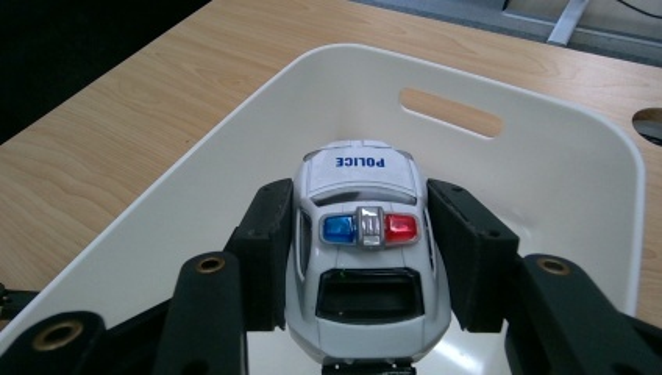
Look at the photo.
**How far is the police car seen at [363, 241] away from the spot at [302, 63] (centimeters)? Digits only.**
18.0

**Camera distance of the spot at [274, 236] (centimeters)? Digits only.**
7.2

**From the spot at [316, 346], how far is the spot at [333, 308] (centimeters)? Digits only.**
0.9

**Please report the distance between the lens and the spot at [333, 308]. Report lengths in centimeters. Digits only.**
7.6

